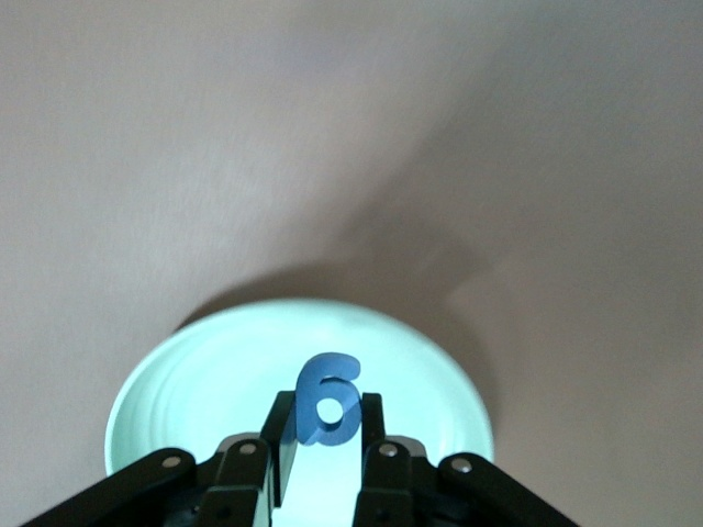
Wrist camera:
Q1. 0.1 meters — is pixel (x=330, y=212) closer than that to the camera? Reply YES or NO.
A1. NO

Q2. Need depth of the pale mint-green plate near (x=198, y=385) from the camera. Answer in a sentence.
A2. The camera is separated from the pale mint-green plate near (x=198, y=385) by 0.229 meters.

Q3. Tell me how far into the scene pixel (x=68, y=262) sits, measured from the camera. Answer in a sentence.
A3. The camera is separated from pixel (x=68, y=262) by 0.210 meters.

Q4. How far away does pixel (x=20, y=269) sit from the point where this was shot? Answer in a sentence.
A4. Pixel (x=20, y=269) lies at roughly 0.210 meters from the camera.

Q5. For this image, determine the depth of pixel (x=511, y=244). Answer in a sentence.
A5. In camera coordinates, pixel (x=511, y=244) has a depth of 0.211 meters.

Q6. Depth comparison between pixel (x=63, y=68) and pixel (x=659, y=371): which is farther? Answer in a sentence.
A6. Between pixel (x=659, y=371) and pixel (x=63, y=68), the one that lies farther from the camera is pixel (x=659, y=371).

